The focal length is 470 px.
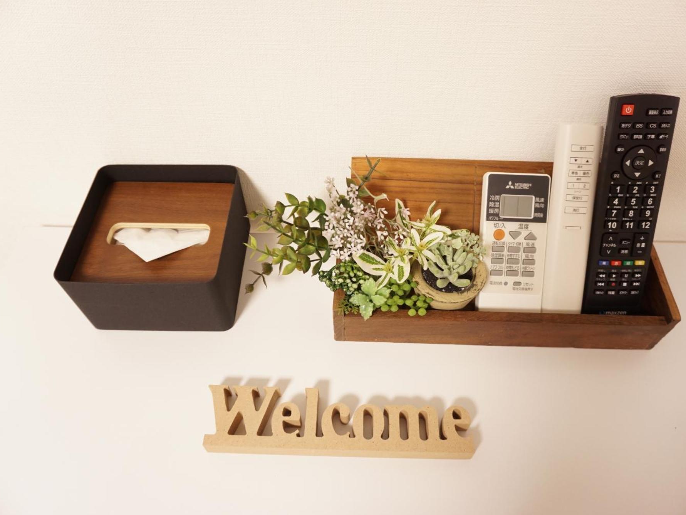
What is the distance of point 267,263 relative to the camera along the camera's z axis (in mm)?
722

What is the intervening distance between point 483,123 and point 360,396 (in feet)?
1.36

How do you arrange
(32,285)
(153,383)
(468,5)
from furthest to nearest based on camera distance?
(32,285), (153,383), (468,5)

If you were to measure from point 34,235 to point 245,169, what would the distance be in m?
0.44

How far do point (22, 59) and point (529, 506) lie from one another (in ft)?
2.84

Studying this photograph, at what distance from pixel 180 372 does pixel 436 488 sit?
38 cm

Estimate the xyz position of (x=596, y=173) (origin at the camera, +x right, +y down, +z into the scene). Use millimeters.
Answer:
(338, -112, 619)

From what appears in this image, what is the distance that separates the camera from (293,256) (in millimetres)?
617

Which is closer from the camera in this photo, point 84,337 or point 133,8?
point 133,8

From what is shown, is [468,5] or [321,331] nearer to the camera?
[468,5]

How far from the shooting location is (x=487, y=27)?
566 millimetres

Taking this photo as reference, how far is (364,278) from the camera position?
632 mm

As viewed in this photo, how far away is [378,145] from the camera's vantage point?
2.26 ft

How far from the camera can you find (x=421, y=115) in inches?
25.6

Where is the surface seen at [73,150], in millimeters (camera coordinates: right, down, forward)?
(-416, -165, 735)

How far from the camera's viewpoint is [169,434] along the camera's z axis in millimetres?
626

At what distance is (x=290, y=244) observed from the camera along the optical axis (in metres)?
0.75

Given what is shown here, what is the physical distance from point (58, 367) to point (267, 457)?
0.35 meters

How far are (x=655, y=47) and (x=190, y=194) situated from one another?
0.68 m

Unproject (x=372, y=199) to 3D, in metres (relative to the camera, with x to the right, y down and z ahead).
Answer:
(0.04, -0.09, 0.70)

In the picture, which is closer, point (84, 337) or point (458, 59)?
point (458, 59)

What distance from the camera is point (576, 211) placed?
0.63 meters

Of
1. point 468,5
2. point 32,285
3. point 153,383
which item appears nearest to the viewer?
point 468,5
